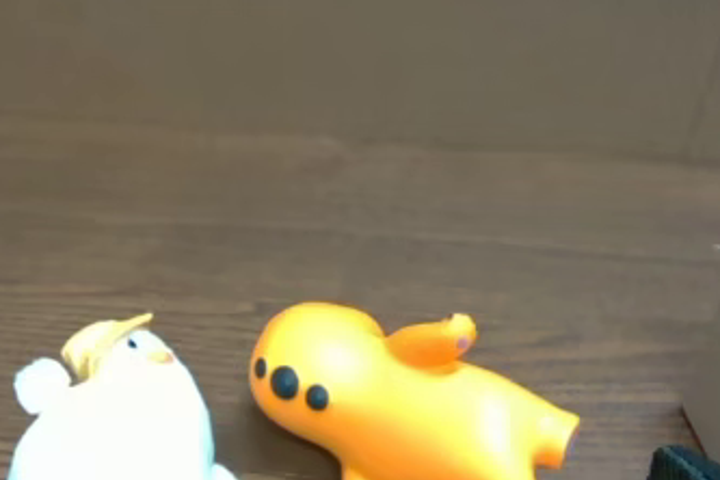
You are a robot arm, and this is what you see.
Is the white duck toy at <113, 452> to be moved right or left in the image to line up with the gripper, which stays still? -> Right.
Which horizontal direction in the frame leads the orange toy at <435, 431> to the white duck toy at <113, 452>? -> Left.
